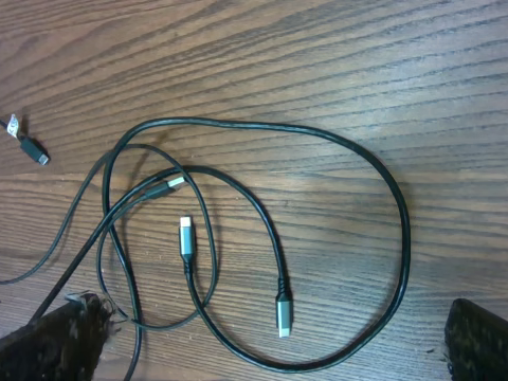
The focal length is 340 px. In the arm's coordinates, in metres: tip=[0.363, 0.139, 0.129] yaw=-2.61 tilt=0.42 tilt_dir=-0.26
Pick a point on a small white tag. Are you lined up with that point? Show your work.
Small white tag: at (13, 126)
Spot straight below the gripper: (345, 216)
Error right in the picture ≈ -0.288 m
Error up in the picture ≈ 0.061 m
Picture right, in the arm's axes = (cos(yaw), sin(yaw)) = (cos(-2.61), sin(-2.61)) = (-0.862, -0.507)
Picture up, in the arm's axes = (-sin(yaw), cos(yaw)) = (0.507, -0.862)
Move = error right × picture right + error up × picture up = -0.288 × (-0.862, -0.507) + 0.061 × (0.507, -0.862) = (0.279, 0.093) m
Goal = tip + move = (0.363, 0.139) + (0.279, 0.093) = (0.642, 0.232) m
Distance to move = √(0.279² + 0.093²) = 0.294 m
Lined up (within 0.02 m)? 0.294 ≥ 0.02, so no
